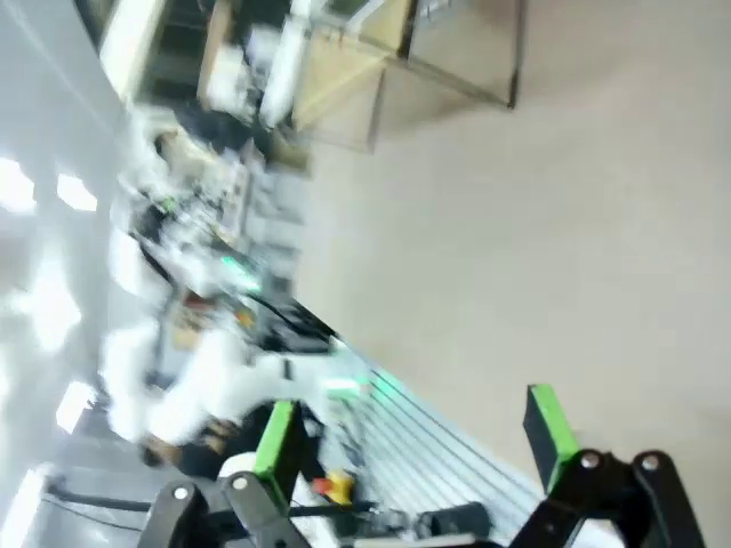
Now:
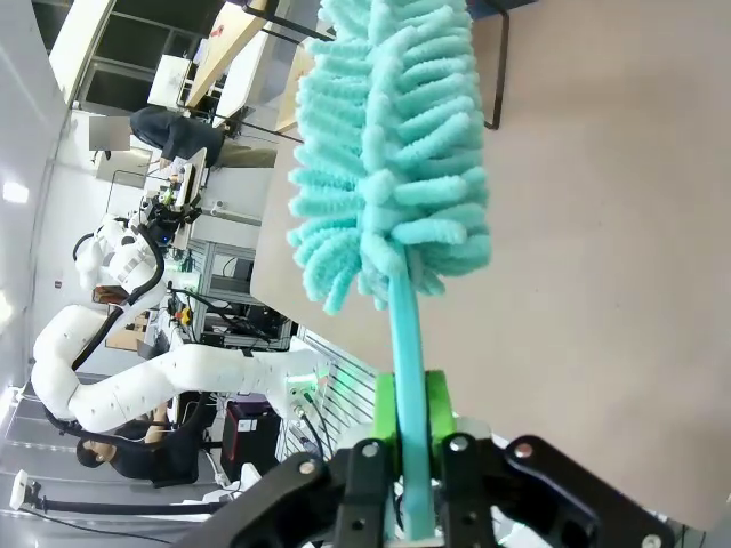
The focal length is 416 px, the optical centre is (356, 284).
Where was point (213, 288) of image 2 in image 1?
[275, 292]
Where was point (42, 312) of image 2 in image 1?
[113, 316]
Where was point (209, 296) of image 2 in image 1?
[272, 299]
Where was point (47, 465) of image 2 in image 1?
[112, 463]
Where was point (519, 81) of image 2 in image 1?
[533, 55]
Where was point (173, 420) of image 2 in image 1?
[234, 422]
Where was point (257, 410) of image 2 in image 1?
hidden
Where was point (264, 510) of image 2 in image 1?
on the gripper
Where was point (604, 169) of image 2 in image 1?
[628, 145]
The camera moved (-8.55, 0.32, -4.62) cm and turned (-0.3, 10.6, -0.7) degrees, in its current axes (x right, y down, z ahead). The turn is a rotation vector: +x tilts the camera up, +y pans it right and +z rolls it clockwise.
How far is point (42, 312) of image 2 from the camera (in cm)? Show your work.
Same point in image 1: (113, 316)
Lens distortion: too large to triangulate
Depth by eye ~ 535.7 cm
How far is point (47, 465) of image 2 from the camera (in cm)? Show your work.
Same point in image 1: (112, 463)
Lens distortion: too large to triangulate
Depth by eye ~ 344.6 cm
